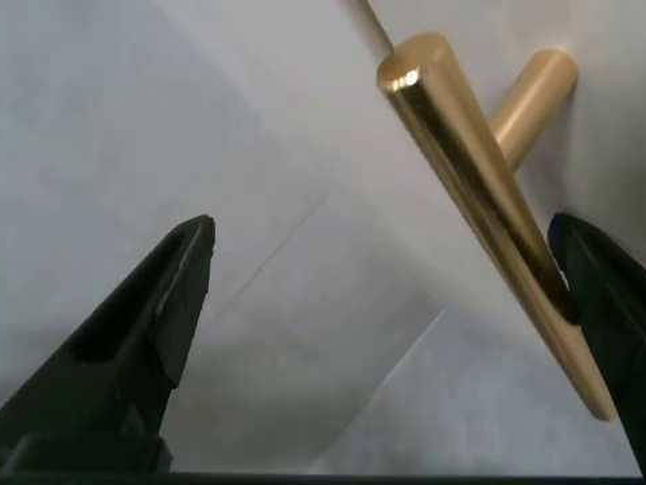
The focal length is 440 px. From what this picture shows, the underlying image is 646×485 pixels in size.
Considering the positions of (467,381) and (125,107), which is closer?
(125,107)

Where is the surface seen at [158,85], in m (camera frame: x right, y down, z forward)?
(-0.151, -0.145, 0.417)

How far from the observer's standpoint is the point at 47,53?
1.239 feet

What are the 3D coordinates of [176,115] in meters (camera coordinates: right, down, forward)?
(-0.139, -0.122, 0.434)

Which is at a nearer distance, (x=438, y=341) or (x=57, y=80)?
(x=57, y=80)

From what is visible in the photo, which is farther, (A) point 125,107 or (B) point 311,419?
(B) point 311,419

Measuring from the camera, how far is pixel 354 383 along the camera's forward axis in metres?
0.791

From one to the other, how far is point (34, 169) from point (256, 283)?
27.2 centimetres

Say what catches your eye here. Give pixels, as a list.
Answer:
- handle (486, 201)

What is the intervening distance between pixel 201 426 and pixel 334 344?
241mm

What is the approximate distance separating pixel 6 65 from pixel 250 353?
0.454 m

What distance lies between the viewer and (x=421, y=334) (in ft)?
2.717

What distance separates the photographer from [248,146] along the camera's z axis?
18.59 inches

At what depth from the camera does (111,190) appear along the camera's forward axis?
44.0 centimetres

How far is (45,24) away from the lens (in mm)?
369

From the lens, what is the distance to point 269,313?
633 mm

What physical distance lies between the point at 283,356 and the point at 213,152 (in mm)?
362

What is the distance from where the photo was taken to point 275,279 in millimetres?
593
